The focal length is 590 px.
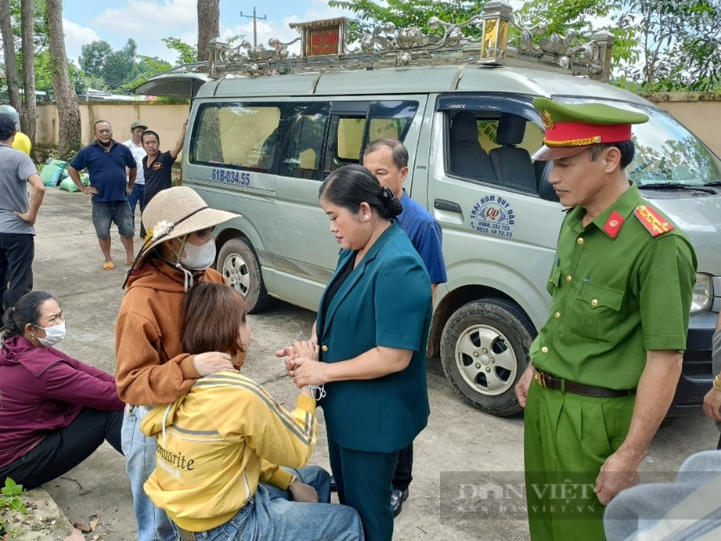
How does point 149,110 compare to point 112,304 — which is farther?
point 149,110

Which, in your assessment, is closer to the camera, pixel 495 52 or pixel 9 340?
pixel 9 340

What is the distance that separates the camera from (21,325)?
111 inches

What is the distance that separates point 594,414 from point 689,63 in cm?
849

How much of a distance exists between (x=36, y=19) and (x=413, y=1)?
26.0 metres

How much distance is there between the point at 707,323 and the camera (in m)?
3.05

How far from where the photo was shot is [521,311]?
3.60m

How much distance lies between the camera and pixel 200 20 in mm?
10119

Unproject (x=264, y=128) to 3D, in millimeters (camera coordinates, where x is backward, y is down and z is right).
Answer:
(-5212, -1265, -860)

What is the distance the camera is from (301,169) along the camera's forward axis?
479 centimetres

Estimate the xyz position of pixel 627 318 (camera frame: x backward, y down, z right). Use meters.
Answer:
(-1.77, 0.14, 0.78)

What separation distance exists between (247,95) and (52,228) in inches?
217

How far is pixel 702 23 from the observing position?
8.17 m

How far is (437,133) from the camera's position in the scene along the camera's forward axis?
3.91 m

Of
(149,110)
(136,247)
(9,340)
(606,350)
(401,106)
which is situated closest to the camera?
(606,350)

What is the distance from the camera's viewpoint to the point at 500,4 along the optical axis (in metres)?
3.64

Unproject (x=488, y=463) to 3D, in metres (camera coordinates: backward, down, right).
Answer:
(-3.32, 1.06, 0.71)

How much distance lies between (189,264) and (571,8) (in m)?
7.83

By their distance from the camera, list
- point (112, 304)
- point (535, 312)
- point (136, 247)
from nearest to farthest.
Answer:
1. point (535, 312)
2. point (112, 304)
3. point (136, 247)

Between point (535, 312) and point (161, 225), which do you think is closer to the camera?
point (161, 225)

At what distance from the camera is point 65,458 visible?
288 cm

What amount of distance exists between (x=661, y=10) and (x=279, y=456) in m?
8.93

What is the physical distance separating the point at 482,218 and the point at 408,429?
1.92m
